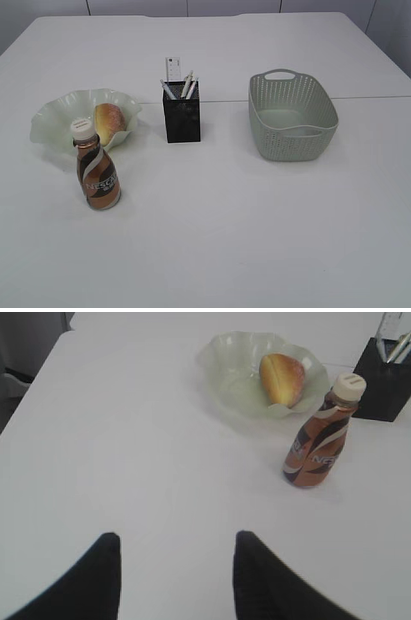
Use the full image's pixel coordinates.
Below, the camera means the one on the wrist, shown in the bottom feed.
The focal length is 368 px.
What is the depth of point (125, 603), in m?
0.388
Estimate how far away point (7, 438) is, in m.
0.527
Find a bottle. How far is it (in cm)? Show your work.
Position in the image: (320, 432)
Endpoints: (293, 485), (359, 375)
Span in the image = √((359 - 293)² + (485 - 375)²) = 128 px
Real span ≈ 16.6 cm
Distance from the camera = focal length × real span / span in the image = 368 × 16.6 / 128 = 47.7 cm
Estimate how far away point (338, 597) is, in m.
0.412
